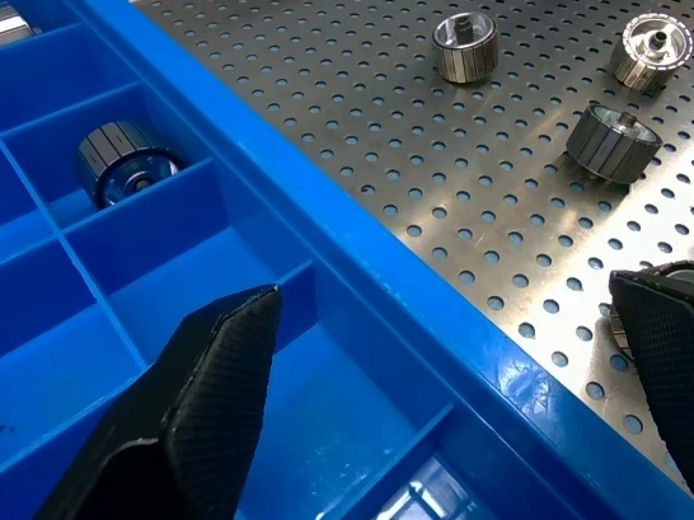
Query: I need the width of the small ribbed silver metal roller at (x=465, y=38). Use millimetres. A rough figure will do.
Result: 35 mm
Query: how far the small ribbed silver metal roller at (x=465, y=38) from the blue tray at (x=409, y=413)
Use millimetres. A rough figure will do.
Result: 208 mm
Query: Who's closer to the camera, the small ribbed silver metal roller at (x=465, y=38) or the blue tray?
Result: the blue tray
